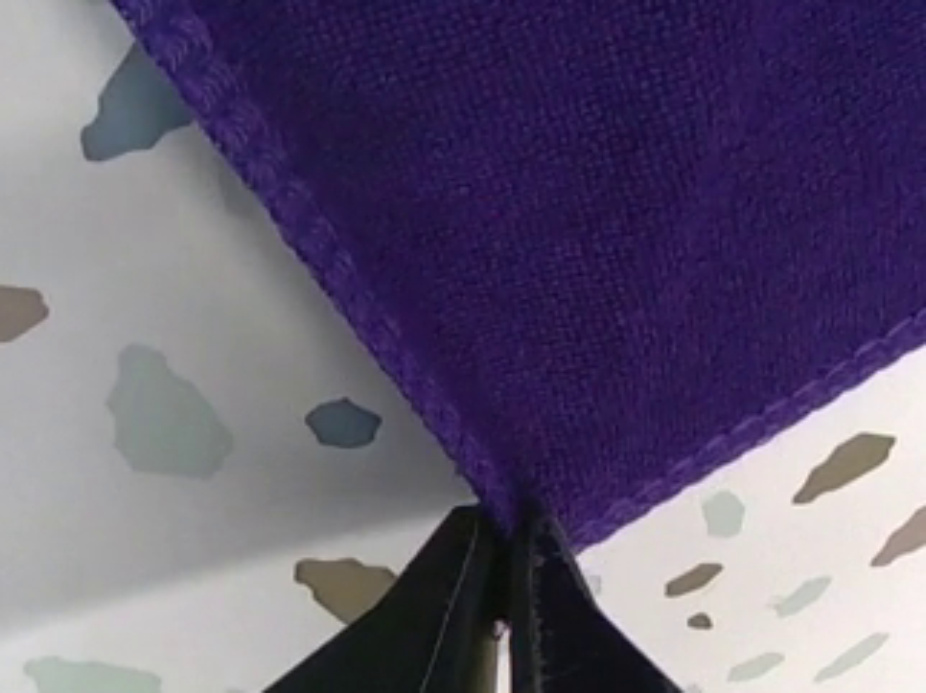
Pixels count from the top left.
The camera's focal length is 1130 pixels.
1. By how much should the gripper move forward to bring its tips level with the cloth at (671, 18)?
roughly 3.0 centimetres
2. For the cloth, what's the left/right correction for the gripper?
right: 2.0 centimetres
